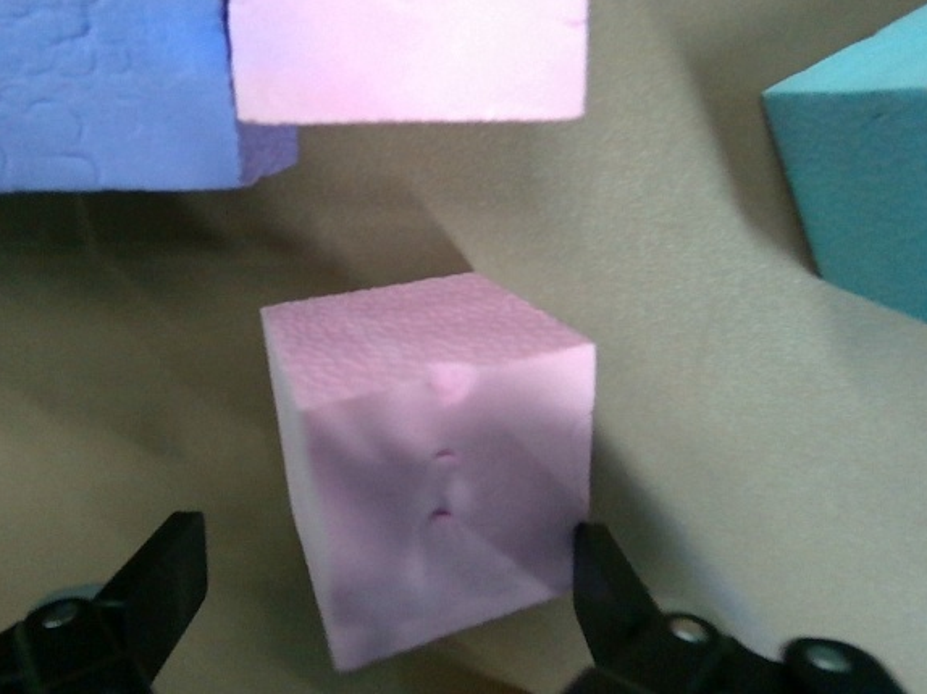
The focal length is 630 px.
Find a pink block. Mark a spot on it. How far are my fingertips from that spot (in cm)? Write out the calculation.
Where the fingertips would meet: at (390, 550), depth ≈ 16.4 cm
Pink block: at (433, 399), depth ≈ 12.0 cm
Ahead = object depth − fingertip depth = 12.0 − 16.4 = -4.4 cm
Right of the fingertips ≈ 1.1 cm
Down from the fingertips ≈ -4.6 cm
Total distance = √(ahead² + right² + down²) = √((-4.4)² + 1.1² + (-4.6)²) = 6.5 cm
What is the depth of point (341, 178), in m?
0.167
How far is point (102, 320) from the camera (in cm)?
17.7
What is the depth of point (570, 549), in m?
0.142
